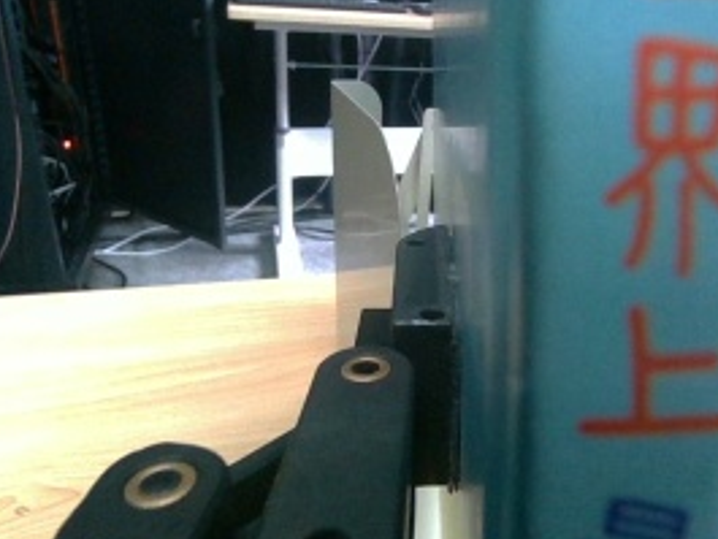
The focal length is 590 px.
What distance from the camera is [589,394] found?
41 mm

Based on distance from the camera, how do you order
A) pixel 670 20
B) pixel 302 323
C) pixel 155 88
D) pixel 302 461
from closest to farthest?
pixel 670 20 < pixel 302 461 < pixel 302 323 < pixel 155 88

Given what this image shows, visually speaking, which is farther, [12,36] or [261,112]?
[261,112]

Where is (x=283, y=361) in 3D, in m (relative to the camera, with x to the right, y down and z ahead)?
(-0.045, 0.056, 0.368)

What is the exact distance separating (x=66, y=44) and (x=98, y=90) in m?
0.144

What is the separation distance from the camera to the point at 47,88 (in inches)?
67.47

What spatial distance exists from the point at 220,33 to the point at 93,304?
148.4 cm

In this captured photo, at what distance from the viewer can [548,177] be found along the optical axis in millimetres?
37

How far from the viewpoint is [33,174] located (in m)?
1.292

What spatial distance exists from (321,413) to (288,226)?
1.856 m

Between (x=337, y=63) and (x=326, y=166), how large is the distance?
13.67 inches

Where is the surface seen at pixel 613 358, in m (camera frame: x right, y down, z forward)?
(0.018, 0.006, 0.040)

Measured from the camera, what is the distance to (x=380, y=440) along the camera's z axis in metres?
0.064

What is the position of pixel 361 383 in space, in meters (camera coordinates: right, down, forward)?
(0.001, 0.014, 0.074)

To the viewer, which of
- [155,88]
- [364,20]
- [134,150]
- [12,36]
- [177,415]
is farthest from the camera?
[134,150]

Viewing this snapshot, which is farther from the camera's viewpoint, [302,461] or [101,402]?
[101,402]

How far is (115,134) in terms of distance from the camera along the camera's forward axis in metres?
1.847

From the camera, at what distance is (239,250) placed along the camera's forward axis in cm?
192.1

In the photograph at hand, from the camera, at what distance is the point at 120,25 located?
64.51 inches

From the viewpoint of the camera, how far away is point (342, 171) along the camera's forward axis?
0.883ft

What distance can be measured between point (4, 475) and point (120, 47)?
5.345 ft

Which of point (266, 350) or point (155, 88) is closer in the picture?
point (266, 350)

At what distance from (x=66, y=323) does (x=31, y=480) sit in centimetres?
13.9
